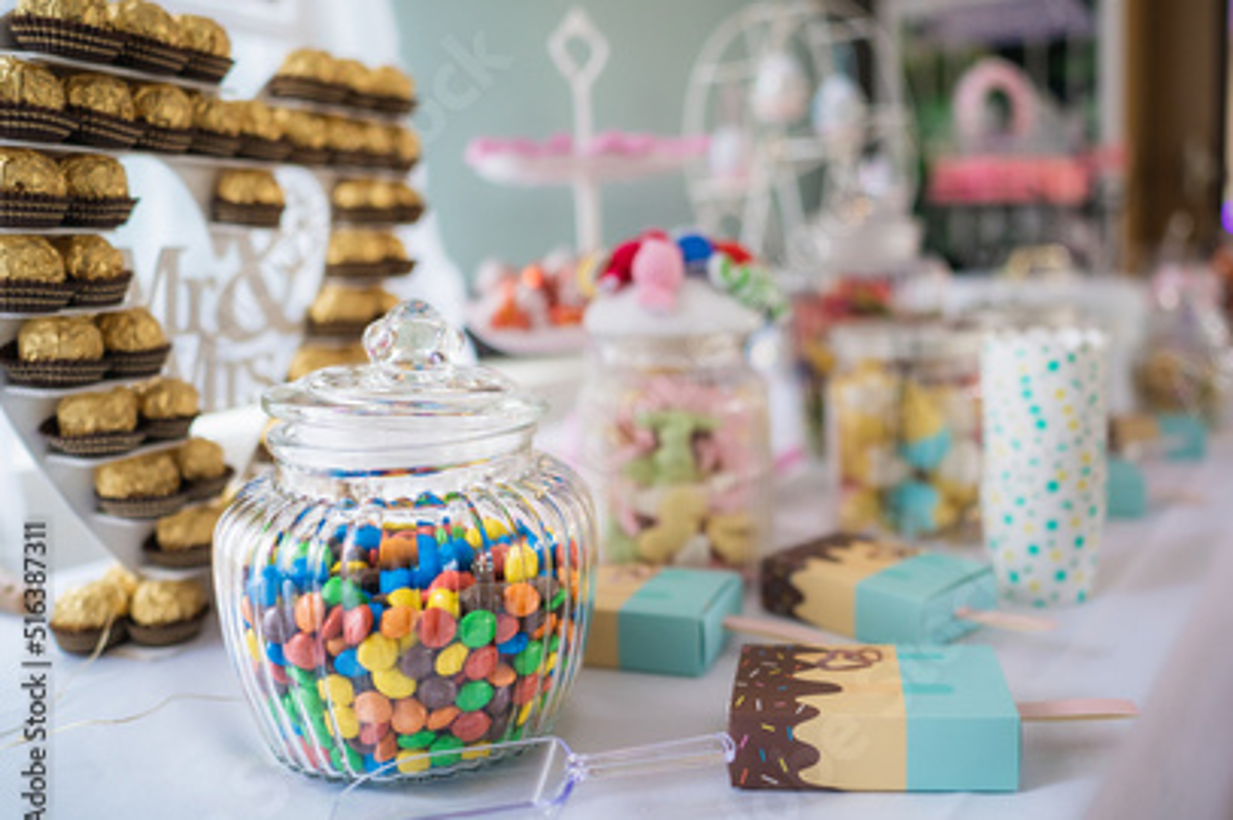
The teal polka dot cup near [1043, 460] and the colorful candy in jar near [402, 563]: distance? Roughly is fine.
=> About 37 cm.
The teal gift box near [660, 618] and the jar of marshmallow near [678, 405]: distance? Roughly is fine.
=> About 16 cm.
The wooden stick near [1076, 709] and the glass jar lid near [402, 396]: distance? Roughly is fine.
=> About 33 cm.
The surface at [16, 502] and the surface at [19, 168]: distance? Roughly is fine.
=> About 18 cm.
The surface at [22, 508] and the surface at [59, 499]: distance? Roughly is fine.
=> About 2 cm.
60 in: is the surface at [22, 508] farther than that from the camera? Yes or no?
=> No
